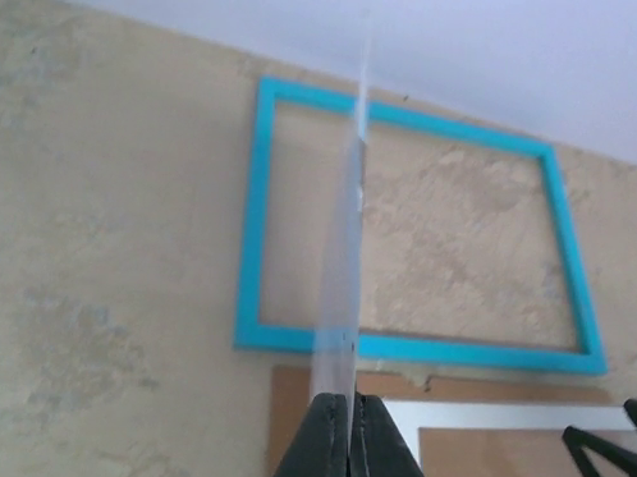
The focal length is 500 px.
<question>What is the depth value of pixel (x=159, y=449), in cm? Format: JSON</question>
<answer>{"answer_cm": 42.5}</answer>
<question>is the camera less than 100 cm away from pixel (x=5, y=256)
Format: JSON</question>
<answer>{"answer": true}</answer>
<question>Work out how far pixel (x=388, y=17) is from the camera's viewpoint. In cm, please. Format: JSON</question>
<answer>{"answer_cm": 59.5}</answer>
<question>Who is nearer to the camera, pixel (x=461, y=271) or pixel (x=388, y=347)? Format: JSON</question>
<answer>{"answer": "pixel (x=388, y=347)"}</answer>
<question>Let me check the distance from pixel (x=604, y=365) to pixel (x=388, y=347). In cm, please. Format: JSON</question>
<answer>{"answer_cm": 27.7}</answer>
<question>Between pixel (x=159, y=449) and pixel (x=388, y=17), what's the distance, in cm? Format: JSON</question>
<answer>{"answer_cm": 52.2}</answer>
